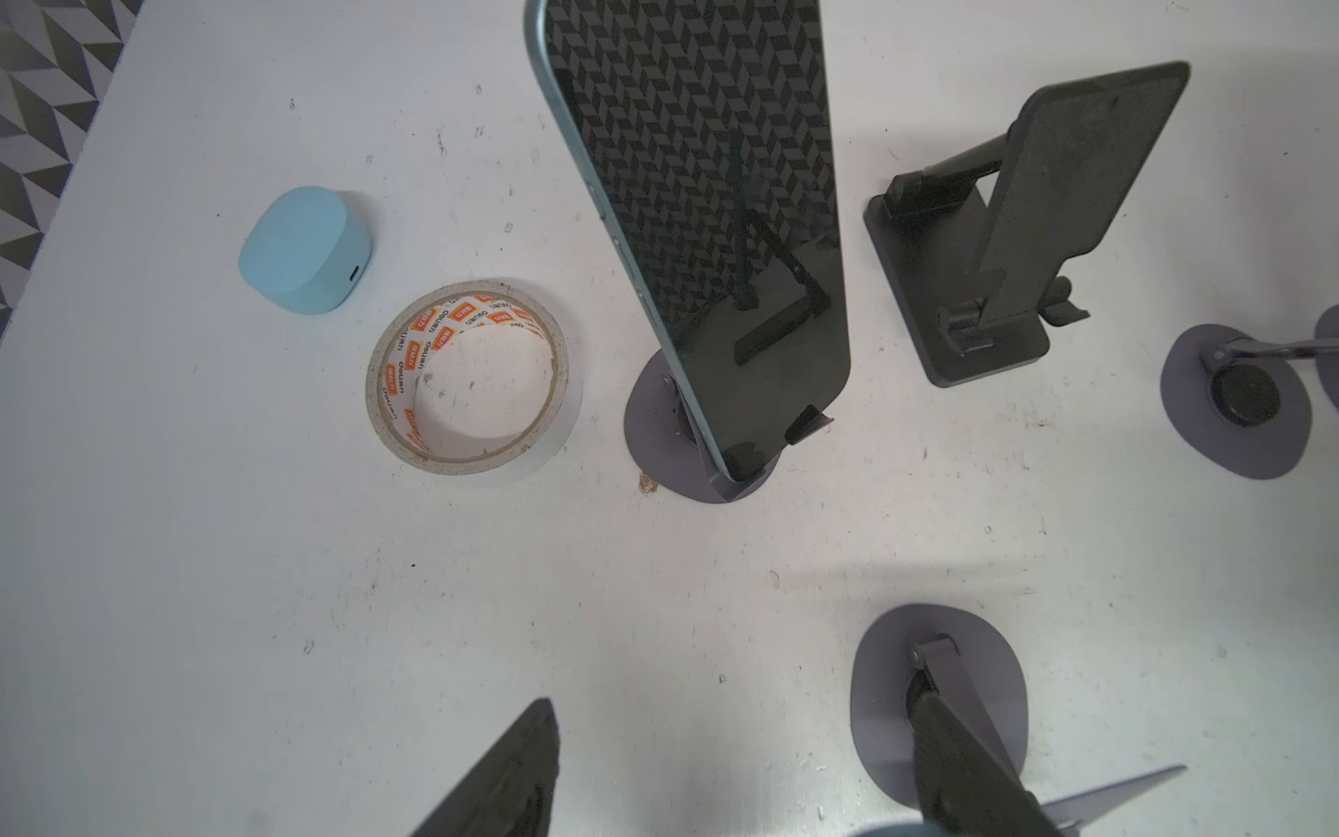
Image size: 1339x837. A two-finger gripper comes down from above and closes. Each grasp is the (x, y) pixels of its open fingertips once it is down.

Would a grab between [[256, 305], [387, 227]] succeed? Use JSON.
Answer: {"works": true}

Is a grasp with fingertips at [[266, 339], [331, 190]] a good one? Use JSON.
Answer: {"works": true}

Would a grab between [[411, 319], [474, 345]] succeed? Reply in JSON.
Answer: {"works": true}

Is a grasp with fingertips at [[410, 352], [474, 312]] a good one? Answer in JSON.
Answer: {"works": false, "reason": "too_narrow"}

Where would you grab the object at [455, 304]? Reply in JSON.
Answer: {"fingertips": [[524, 354], [568, 314]]}

